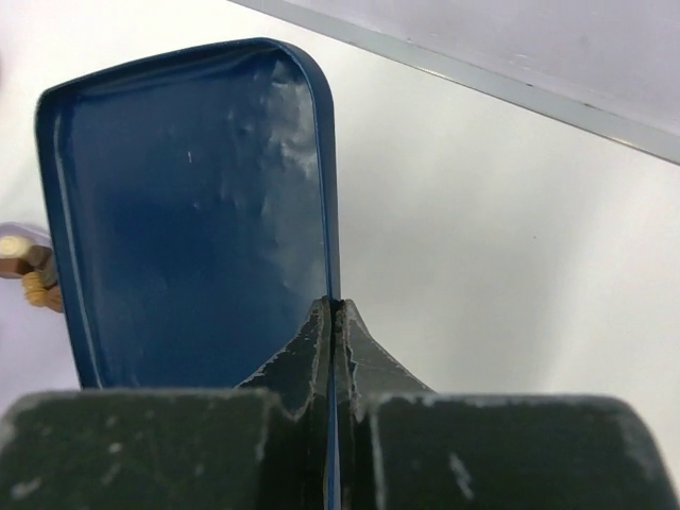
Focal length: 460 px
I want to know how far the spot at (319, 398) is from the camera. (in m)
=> 0.073 m
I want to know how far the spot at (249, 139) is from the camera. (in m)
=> 0.182 m
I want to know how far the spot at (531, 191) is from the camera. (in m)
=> 0.368 m
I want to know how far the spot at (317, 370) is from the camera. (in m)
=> 0.088 m
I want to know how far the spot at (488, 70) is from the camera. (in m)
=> 0.407 m
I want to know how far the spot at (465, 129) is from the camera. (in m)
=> 0.393 m
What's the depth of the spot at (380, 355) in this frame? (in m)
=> 0.097 m
